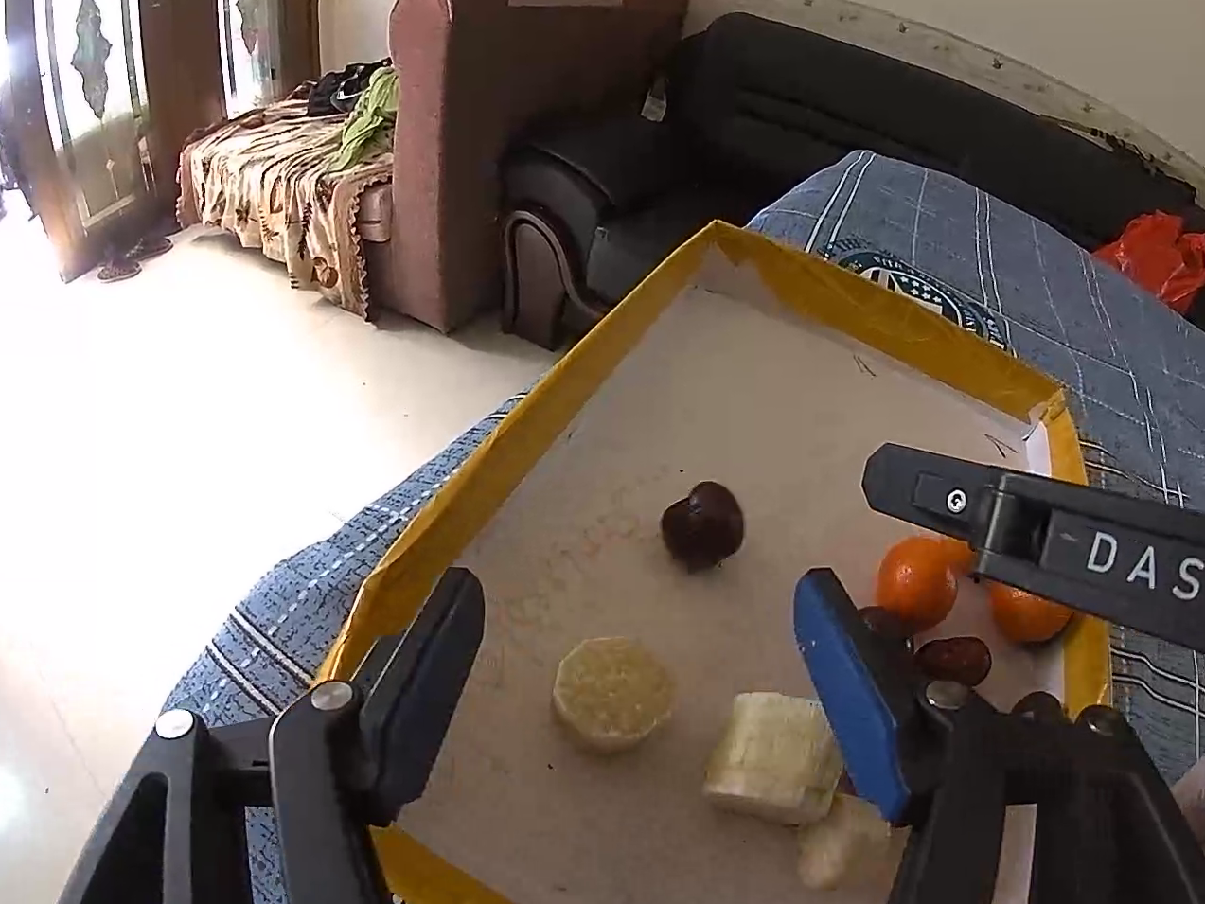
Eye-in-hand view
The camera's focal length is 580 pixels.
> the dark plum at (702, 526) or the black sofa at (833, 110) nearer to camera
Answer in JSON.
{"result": "dark plum"}
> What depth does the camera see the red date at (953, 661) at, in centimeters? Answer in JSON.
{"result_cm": 16.8}
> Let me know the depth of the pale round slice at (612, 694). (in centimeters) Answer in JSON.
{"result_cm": 13.3}
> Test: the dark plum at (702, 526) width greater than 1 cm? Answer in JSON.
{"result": true}
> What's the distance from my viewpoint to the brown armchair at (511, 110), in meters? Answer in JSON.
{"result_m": 1.159}
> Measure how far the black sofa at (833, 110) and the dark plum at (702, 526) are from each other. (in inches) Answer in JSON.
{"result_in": 59.3}
